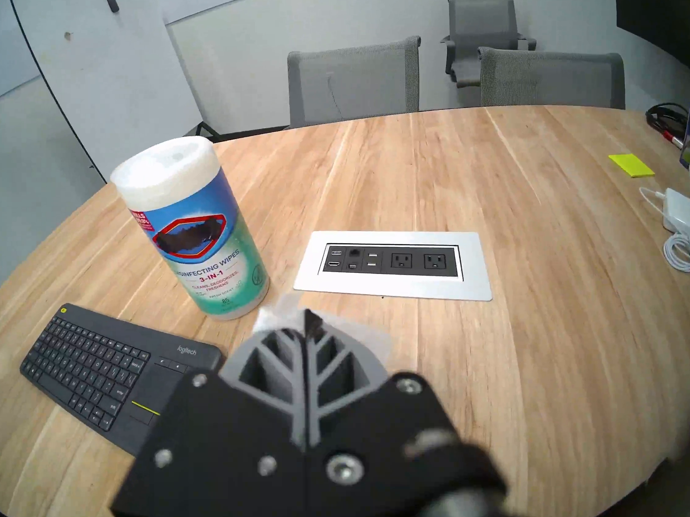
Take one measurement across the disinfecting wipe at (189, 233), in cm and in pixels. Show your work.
Real size: about 9.7 cm
Endpoints: (159, 253), (237, 205)
Size in pixels = sqrt((237 - 159)^2 + (253 - 205)^2) = 92 px
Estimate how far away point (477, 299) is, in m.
0.331
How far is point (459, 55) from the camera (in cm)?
183.4
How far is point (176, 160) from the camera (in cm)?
27.5
